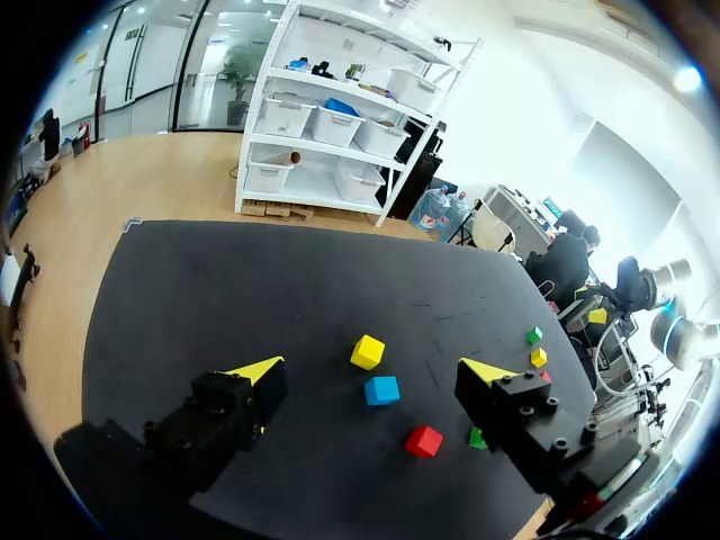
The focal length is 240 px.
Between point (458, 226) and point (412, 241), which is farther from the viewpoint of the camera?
point (458, 226)

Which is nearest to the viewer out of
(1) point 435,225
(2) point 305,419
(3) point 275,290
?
(2) point 305,419

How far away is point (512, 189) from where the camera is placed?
107.27 inches

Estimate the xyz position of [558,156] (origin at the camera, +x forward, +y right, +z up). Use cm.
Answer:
(241.0, 286.4, 180.2)

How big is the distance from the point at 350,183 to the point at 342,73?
0.80m

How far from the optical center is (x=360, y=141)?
143.5 cm

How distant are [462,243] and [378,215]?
2.577 ft

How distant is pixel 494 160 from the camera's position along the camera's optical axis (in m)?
2.47

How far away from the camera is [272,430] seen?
195 mm

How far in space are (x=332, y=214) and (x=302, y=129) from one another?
0.75 meters

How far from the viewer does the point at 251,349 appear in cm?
24.5

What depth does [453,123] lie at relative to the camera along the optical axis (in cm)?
207.7

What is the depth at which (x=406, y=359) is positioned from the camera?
1.074 feet

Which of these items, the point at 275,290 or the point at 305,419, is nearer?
the point at 305,419

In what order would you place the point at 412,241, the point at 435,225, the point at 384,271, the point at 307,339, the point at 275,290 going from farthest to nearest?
the point at 435,225 → the point at 412,241 → the point at 384,271 → the point at 275,290 → the point at 307,339

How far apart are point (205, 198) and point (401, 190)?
5.067 feet

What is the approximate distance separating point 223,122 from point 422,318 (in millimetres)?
3215

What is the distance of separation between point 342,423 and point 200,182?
1.98m

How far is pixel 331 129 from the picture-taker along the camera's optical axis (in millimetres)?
1202

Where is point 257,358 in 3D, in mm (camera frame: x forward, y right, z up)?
(241, -132, -97)

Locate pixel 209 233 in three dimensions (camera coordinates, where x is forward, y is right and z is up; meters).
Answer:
(0.324, -0.267, 0.069)

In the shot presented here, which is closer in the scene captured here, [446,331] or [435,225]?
[446,331]

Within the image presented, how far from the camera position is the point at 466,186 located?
2720 mm
